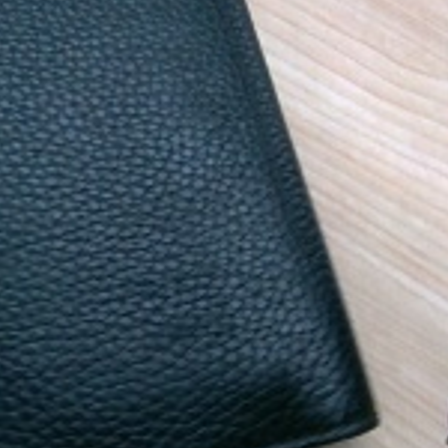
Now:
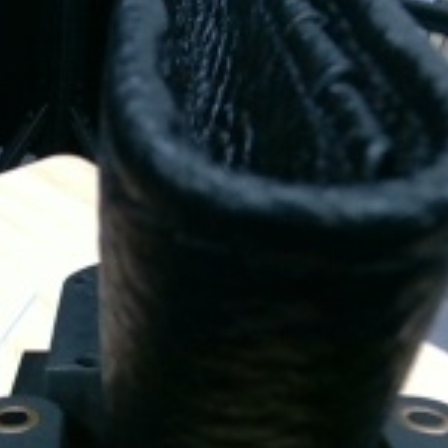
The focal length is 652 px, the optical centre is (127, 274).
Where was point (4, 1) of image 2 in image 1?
out of view
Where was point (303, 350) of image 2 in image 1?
on the gripper
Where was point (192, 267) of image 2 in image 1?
on the gripper
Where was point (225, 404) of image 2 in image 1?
on the gripper
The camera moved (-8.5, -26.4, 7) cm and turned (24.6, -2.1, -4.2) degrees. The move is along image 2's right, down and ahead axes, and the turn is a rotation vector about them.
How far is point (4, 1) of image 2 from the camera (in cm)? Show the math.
Match in image 1: out of view, so can't triangulate
Depth by eye ~ 139.9 cm
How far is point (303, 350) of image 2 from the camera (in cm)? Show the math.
Match in image 1: it moves with the camera, so can't triangulate
Depth by eye ~ 4.7 cm
